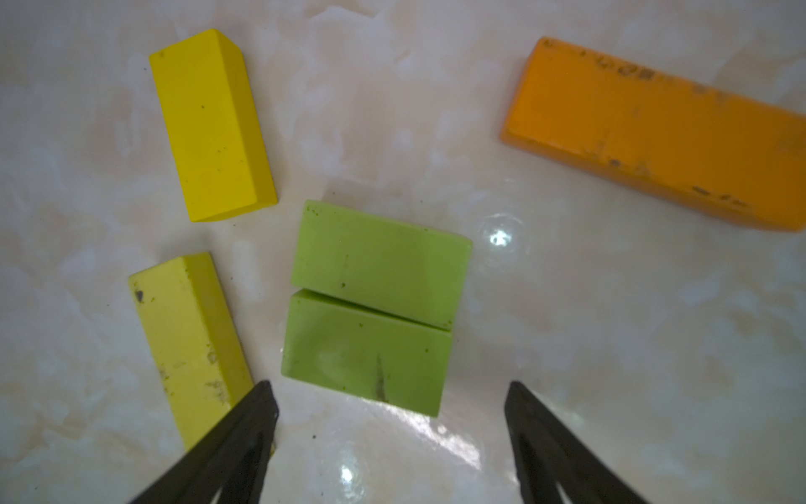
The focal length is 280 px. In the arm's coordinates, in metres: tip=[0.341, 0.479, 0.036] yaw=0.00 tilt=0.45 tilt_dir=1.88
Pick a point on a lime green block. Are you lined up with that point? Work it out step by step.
Lime green block: at (367, 354)
Spot straight below the gripper: (399, 394)
Gap right in the image: about -0.011 m
Gap up in the image: about 0.013 m
Image right, in the arm's axes = (cos(yaw), sin(yaw)) = (cos(0.00), sin(0.00)) = (1.000, 0.000)
Image up, in the arm's axes = (-sin(yaw), cos(yaw)) = (0.000, 1.000)
Move = gap right * image right + gap up * image up = -0.011 * (1.000, 0.000) + 0.013 * (0.000, 1.000) = (-0.011, 0.013) m
Target = tip + move = (0.341, 0.479) + (-0.011, 0.013) = (0.330, 0.492) m
Distance to move = sqrt((-0.011)^2 + 0.013^2) = 0.017 m
Lined up (within 0.02 m)? 0.017 < 0.02, so yes
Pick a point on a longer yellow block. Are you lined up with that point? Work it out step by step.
Longer yellow block: at (177, 295)
Spot straight below the gripper: (399, 394)
Gap right in the image: about -0.088 m
Gap up in the image: about 0.031 m
Image right, in the arm's axes = (cos(yaw), sin(yaw)) = (cos(0.00), sin(0.00)) = (1.000, 0.000)
Image up, in the arm's axes = (-sin(yaw), cos(yaw)) = (0.000, 1.000)
Move = gap right * image right + gap up * image up = -0.088 * (1.000, 0.000) + 0.031 * (0.000, 1.000) = (-0.088, 0.031) m
Target = tip + move = (0.341, 0.479) + (-0.088, 0.031) = (0.253, 0.510) m
Distance to move = sqrt((-0.088)^2 + 0.031^2) = 0.093 m
Lined up (within 0.02 m)? 0.093 >= 0.02, so no
